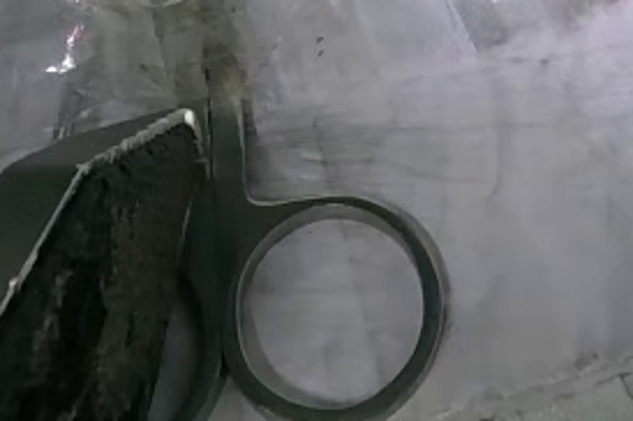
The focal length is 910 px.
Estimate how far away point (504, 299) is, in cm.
9.7
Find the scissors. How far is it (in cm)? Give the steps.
Pixel: (234, 230)
Opposite edges: (186, 259), (444, 302)
Apparent size = √((444 − 186)² + (302 − 259)²) = 262 px
Real size ≈ 2.8 cm
Depth = focal length × real size / apparent size = 910 × 2.8 / 262 = 9.7 cm
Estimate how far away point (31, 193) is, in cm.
7.7
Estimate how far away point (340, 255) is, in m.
0.101
